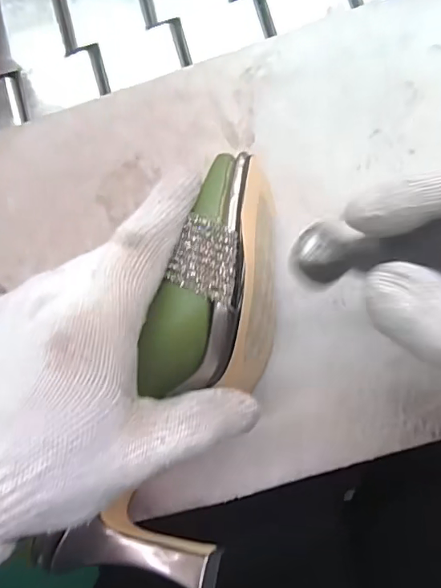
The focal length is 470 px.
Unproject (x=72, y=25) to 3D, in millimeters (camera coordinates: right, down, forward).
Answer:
(-113, -203, 356)

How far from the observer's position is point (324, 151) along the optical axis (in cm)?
28.2

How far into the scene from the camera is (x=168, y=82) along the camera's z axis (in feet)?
0.949

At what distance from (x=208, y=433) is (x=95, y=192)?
16.3 centimetres

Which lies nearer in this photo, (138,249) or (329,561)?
(138,249)

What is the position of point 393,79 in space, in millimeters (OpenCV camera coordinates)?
(100, -125, 286)

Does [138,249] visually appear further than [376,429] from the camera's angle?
No

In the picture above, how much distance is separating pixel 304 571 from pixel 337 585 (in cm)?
3.3

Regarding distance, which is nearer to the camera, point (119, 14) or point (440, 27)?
point (440, 27)

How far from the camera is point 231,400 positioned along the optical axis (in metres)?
0.211

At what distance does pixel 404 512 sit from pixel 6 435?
431 millimetres

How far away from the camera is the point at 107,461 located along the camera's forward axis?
0.178 m

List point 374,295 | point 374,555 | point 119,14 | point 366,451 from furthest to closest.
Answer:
point 374,555 > point 119,14 > point 366,451 > point 374,295

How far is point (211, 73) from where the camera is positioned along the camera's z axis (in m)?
0.289

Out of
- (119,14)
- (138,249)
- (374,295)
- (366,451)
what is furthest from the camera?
(119,14)

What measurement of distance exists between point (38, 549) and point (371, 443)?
0.593ft

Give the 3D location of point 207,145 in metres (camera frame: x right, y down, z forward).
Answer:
(-0.009, -0.088, 0.283)

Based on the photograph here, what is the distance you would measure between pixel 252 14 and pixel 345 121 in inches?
5.26

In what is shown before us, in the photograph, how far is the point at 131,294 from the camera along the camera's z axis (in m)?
0.184

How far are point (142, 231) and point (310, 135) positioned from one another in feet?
0.465

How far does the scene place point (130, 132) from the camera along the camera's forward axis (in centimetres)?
28.5

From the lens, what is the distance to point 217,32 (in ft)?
1.151

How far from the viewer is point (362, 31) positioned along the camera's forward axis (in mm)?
289
